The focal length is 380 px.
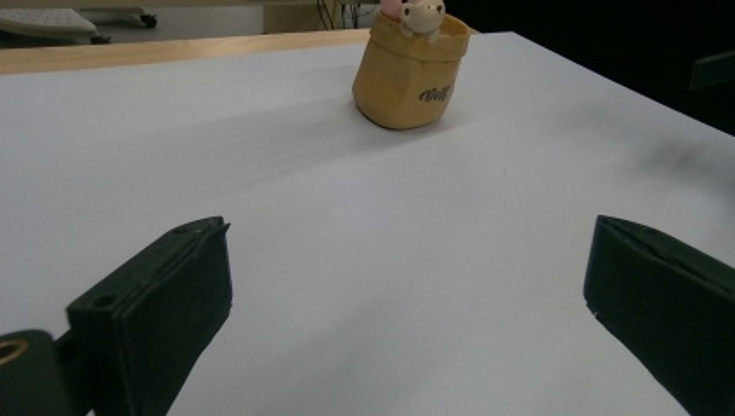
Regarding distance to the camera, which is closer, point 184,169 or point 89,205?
point 89,205

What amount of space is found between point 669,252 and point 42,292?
0.21 m

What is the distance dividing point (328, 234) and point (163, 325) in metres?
0.15

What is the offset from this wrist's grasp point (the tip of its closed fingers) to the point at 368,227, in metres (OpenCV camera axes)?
(-0.009, 0.004, 0.109)

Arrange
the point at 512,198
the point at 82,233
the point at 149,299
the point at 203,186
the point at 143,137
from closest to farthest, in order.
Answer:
the point at 149,299 → the point at 82,233 → the point at 203,186 → the point at 143,137 → the point at 512,198

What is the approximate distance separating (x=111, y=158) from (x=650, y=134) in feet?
1.65

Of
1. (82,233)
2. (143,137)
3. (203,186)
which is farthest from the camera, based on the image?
(143,137)

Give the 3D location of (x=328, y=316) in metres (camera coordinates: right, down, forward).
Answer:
(-0.018, 0.050, 0.175)

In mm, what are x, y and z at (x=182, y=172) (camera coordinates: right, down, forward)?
(-112, -22, 228)

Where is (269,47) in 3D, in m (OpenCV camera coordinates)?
(-0.114, -0.187, 0.436)

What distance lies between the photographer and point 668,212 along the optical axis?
0.977 feet

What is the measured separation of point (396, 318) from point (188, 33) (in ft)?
6.84

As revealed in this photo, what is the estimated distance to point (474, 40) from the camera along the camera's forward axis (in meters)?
0.54

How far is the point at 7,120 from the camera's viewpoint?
0.23 meters

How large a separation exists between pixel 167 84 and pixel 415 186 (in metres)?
0.21

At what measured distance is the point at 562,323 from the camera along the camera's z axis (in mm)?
198

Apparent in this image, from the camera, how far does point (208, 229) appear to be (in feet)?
0.27

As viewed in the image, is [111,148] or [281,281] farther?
[111,148]

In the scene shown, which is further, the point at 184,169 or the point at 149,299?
the point at 184,169

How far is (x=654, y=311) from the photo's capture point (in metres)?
0.07

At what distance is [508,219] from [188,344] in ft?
0.73

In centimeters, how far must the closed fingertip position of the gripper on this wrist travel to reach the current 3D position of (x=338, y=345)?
7.7

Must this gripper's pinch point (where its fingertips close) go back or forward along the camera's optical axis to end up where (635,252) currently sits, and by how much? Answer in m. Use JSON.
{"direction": "back", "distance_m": 0.038}

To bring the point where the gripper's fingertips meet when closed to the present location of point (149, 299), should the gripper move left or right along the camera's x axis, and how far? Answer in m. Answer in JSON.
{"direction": "left", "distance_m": 0.045}

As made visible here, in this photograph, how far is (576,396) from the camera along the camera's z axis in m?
0.17

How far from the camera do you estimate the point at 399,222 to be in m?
0.23

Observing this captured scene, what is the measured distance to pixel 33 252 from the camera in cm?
17.0
